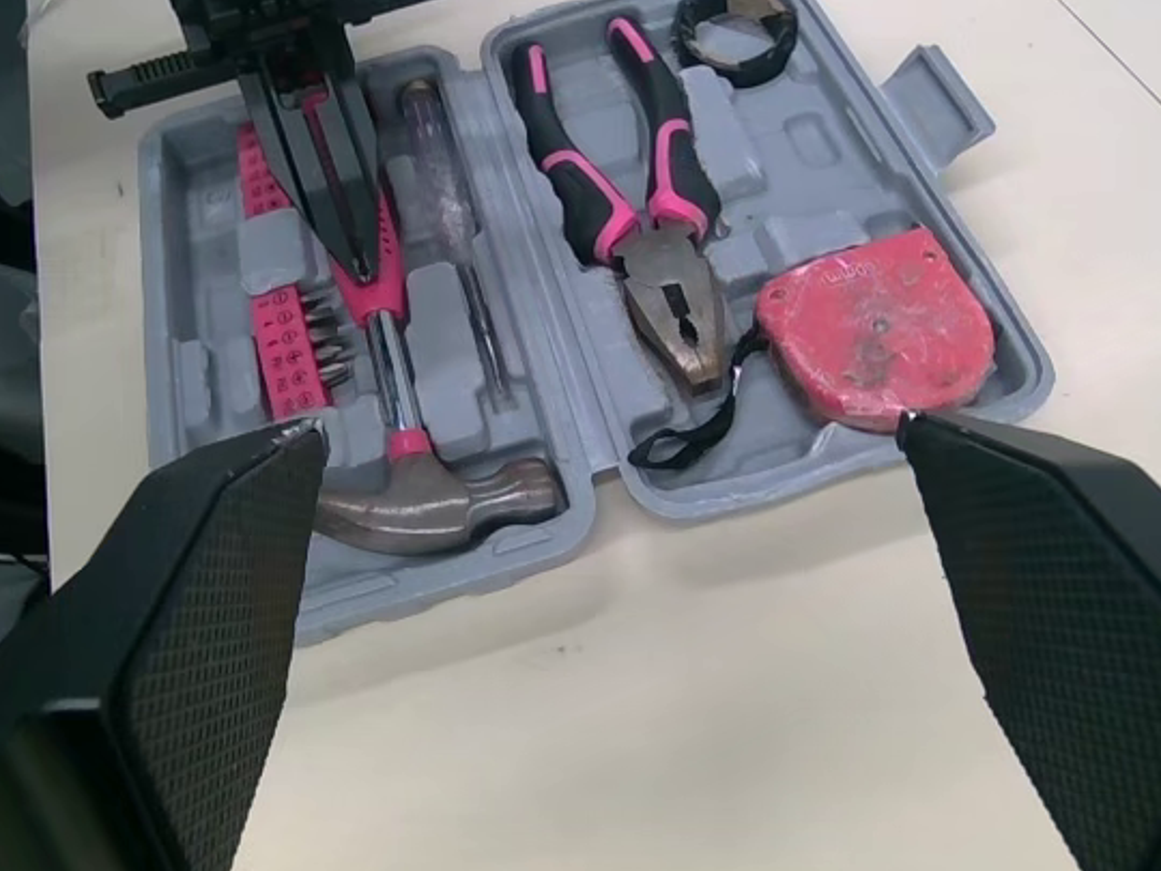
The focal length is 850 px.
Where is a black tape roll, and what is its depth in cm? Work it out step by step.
Position in the image: (751, 3)
Edge pixels: (676, 35), (796, 35)
Apparent span = 796 - 676 = 120 px
Real span ≈ 4.2 cm
Distance = focal length * real span / apparent span = 850 * 4.2 / 120 = 29.8 cm
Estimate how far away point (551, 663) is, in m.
0.219
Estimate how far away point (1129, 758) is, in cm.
6.5
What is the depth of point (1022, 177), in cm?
27.6
